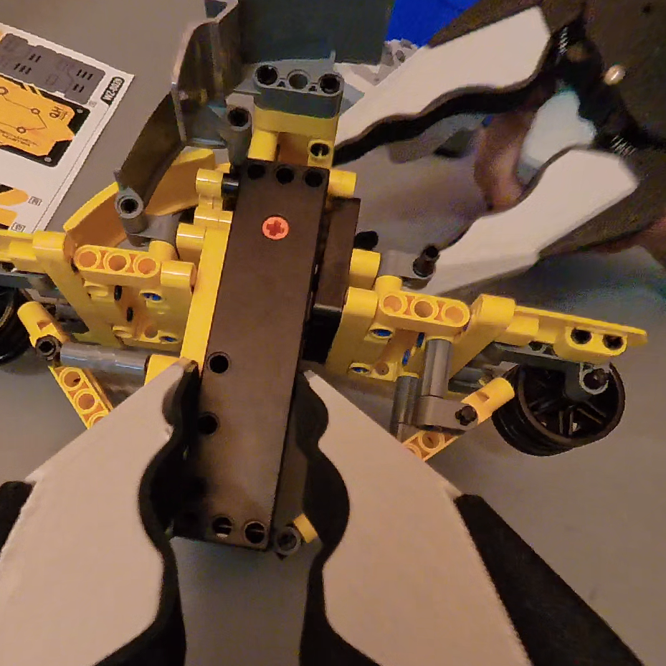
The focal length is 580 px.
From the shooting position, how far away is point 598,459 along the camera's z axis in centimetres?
28.2

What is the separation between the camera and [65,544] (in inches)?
2.92

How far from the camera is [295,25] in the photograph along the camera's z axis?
15.4 centimetres

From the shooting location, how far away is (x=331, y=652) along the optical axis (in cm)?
6.5

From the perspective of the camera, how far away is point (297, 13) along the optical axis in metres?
0.152

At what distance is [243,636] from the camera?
0.164 meters
